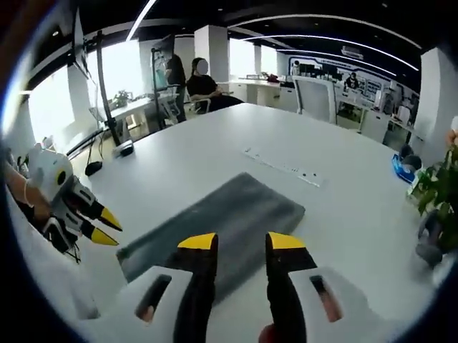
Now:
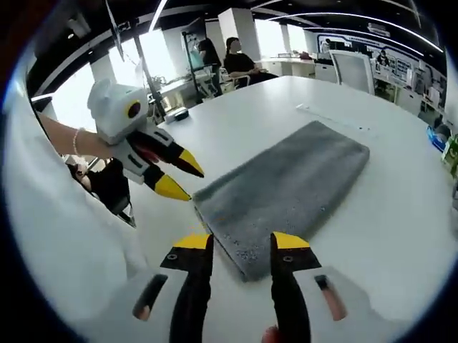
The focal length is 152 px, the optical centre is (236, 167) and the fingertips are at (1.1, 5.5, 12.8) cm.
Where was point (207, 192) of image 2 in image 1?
[126, 252]
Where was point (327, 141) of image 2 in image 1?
[252, 201]
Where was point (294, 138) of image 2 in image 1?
[212, 198]
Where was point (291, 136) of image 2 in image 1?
[212, 194]
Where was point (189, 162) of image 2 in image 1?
[108, 219]
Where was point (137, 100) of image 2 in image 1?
[63, 169]
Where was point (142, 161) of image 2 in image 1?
[76, 218]
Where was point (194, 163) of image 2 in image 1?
[112, 220]
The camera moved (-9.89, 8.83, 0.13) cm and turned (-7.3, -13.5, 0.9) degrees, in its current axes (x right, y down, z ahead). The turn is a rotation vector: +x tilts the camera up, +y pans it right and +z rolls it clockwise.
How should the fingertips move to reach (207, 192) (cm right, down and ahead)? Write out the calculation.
In image 1: (126, 252)
Lens distortion: too large to triangulate
Depth ≈ 25.6 cm
Right of the camera ≈ -5.0 cm
Down from the camera ≈ 4.4 cm
Offset = (right, down, depth) - fingertips = (-5.0, 4.4, 25.6) - (1.1, 5.5, 12.8) = (-6.1, -1.1, 12.8) cm
Between the fingers? no
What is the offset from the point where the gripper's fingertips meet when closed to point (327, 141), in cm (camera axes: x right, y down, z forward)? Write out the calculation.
In image 1: (252, 201)
Lens distortion: too large to triangulate
Depth ≈ 28.3 cm
Right of the camera ≈ 19.6 cm
Down from the camera ≈ -5.5 cm
Offset = (right, down, depth) - fingertips = (19.6, -5.5, 28.3) - (1.1, 5.5, 12.8) = (18.5, -11.0, 15.5) cm
Between the fingers? no
